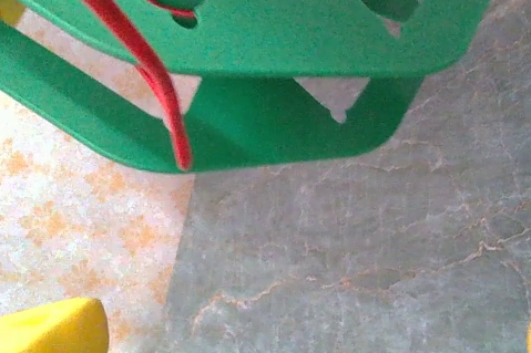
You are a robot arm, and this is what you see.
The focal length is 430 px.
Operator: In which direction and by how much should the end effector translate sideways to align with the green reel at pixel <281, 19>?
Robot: Left by 1.3 cm.
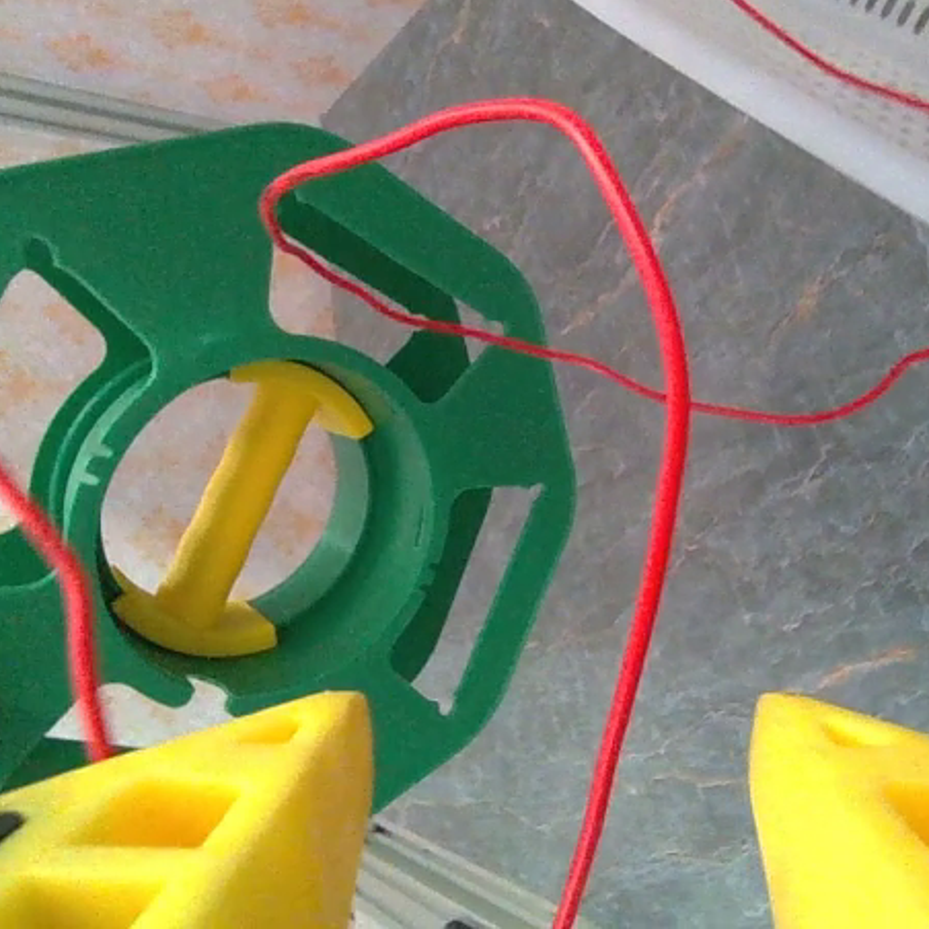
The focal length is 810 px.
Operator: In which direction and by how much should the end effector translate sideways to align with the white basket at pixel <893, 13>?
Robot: Right by 14.4 cm.
